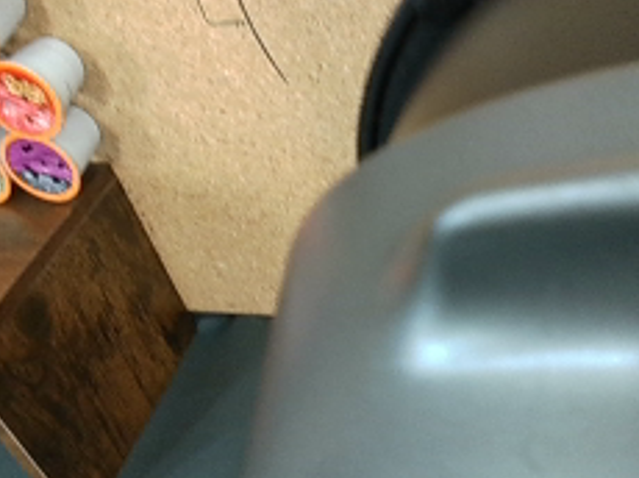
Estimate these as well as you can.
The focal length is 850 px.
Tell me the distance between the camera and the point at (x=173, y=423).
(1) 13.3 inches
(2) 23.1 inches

(2)

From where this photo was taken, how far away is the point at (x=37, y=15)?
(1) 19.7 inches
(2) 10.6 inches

(1)

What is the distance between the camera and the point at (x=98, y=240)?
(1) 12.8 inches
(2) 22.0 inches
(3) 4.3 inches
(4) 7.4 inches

(2)

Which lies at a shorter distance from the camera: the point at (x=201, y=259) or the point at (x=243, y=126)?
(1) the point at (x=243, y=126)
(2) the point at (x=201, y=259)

(1)

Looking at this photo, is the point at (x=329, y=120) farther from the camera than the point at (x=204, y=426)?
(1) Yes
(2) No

(2)

